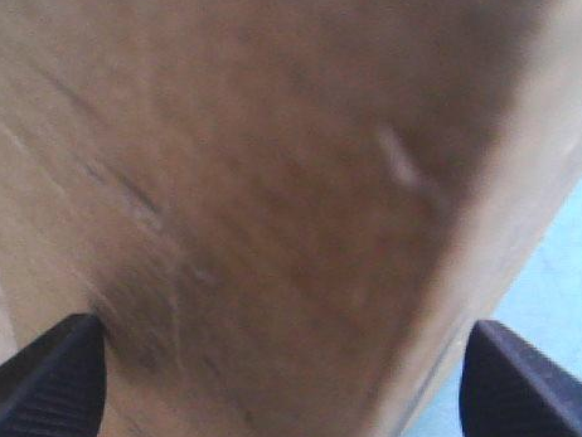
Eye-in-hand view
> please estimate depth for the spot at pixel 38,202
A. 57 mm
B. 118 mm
B
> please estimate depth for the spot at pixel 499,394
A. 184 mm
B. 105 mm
B
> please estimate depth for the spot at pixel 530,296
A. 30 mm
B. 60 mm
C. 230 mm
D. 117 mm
C
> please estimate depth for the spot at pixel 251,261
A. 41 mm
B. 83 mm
B
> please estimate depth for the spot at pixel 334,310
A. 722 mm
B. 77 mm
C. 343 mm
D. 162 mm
B
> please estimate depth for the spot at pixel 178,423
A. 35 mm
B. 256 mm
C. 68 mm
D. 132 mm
D
